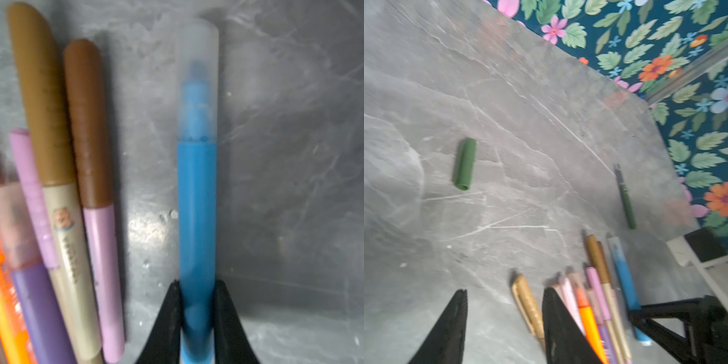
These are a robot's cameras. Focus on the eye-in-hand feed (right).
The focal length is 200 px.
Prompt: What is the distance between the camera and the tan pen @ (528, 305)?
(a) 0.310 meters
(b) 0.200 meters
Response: b

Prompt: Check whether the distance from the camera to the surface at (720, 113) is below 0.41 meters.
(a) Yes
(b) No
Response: b

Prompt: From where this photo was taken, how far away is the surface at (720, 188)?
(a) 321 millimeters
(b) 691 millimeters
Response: b

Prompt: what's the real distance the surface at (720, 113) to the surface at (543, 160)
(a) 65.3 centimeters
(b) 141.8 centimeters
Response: a

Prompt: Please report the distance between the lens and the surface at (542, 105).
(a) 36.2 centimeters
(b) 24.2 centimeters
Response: a

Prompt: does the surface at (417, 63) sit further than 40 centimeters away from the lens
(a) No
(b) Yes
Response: a

